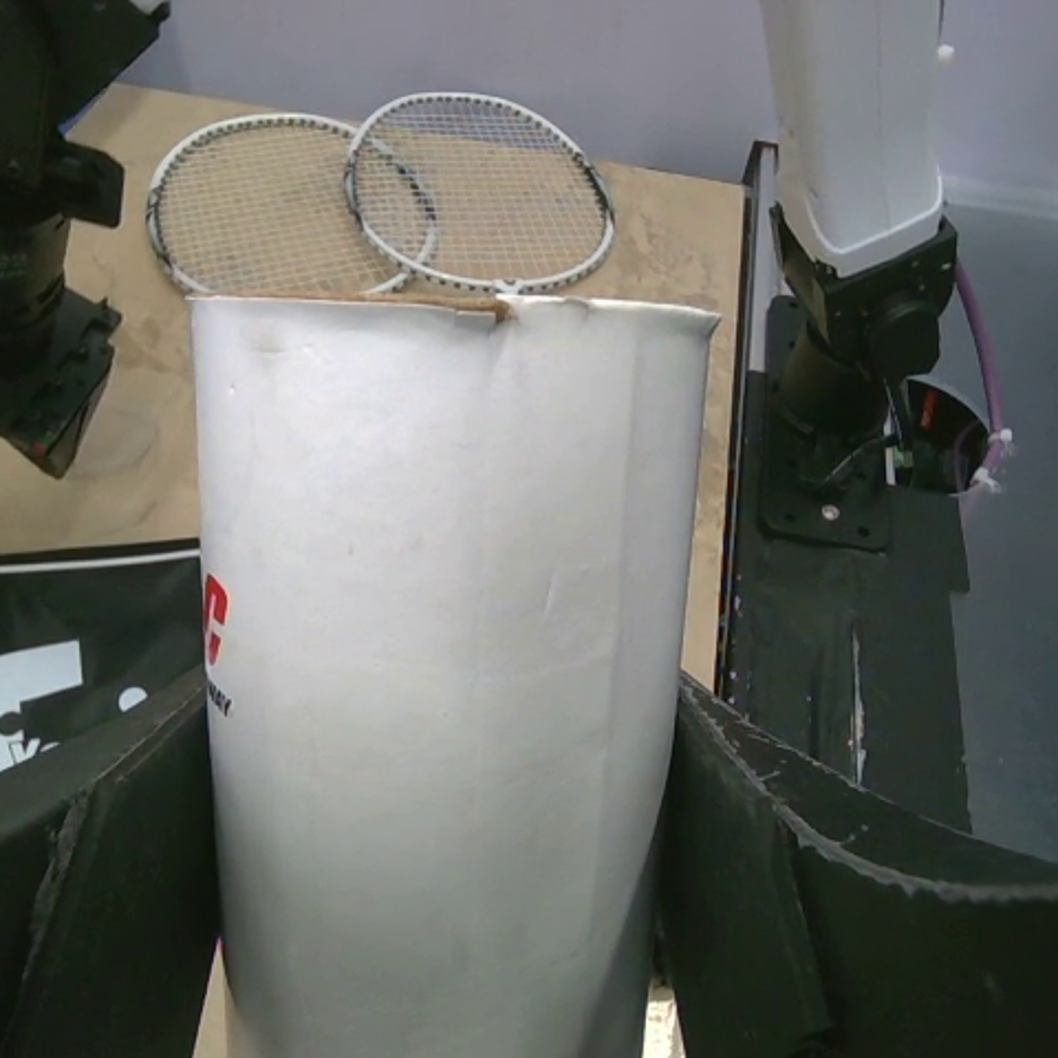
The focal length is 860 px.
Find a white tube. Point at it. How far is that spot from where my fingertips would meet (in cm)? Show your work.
Where the fingertips would meet: pixel (446, 678), depth ≈ 14.8 cm
White tube: pixel (448, 490), depth ≈ 8.0 cm
Forward = object depth − fingertip depth = 8.0 − 14.8 = -6.8 cm
Right of the fingertips ≈ 0.4 cm
Down from the fingertips ≈ -2.9 cm
Total distance = √(forward² + right² + down²) = √((-6.8)² + 0.4² + (-2.9)²) = 7.4 cm
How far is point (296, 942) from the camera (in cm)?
9.4
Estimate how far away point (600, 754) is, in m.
0.09
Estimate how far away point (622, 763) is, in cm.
9.5
